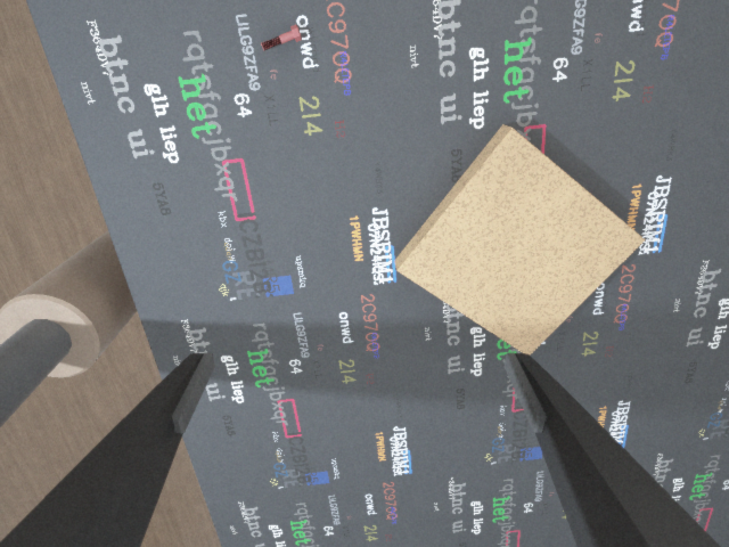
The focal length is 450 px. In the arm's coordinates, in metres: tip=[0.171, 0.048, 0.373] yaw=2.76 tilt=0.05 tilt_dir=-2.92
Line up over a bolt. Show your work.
Bolt: pixel (283, 38)
Going straight down, the gripper lands at: (345, 148)
Gap right in the image ≈ -0.044 m
Gap up in the image ≈ 0.081 m
Image right, in the arm's axes = (cos(yaw), sin(yaw)) = (cos(2.76), sin(2.76)) = (-0.928, 0.372)
Image up, in the arm's axes = (-sin(yaw), cos(yaw)) = (-0.372, -0.928)
Move = gap right × image right + gap up × image up = -0.044 × (-0.928, 0.372) + 0.081 × (-0.372, -0.928) = (0.011, -0.092) m
Goal = tip + move = (0.171, 0.048) + (0.011, -0.092) = (0.182, -0.044) m
Length of the move = √(0.011² + (-0.092)²) = 0.093 m
Lined up before moving (within 0.02 m)? 0.093 ≥ 0.02, so no
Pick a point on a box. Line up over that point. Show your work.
Box: pixel (516, 243)
Going straight down, the gripper lands at: (345, 148)
Gap right in the image ≈ 0.148 m
Gap up in the image ≈ -0.076 m
Image right, in the arm's axes = (cos(yaw), sin(yaw)) = (cos(2.76), sin(2.76)) = (-0.928, 0.372)
Image up, in the arm's axes = (-sin(yaw), cos(yaw)) = (-0.372, -0.928)
Move = gap right × image right + gap up × image up = 0.148 × (-0.928, 0.372) + (-0.076) × (-0.372, -0.928) = (-0.109, 0.126) m
Goal = tip + move = (0.171, 0.048) + (-0.109, 0.126) = (0.062, 0.174) m
Length of the move = √((-0.109)² + 0.126²) = 0.167 m
Lined up before moving (within 0.02 m)? 0.167 ≥ 0.02, so no
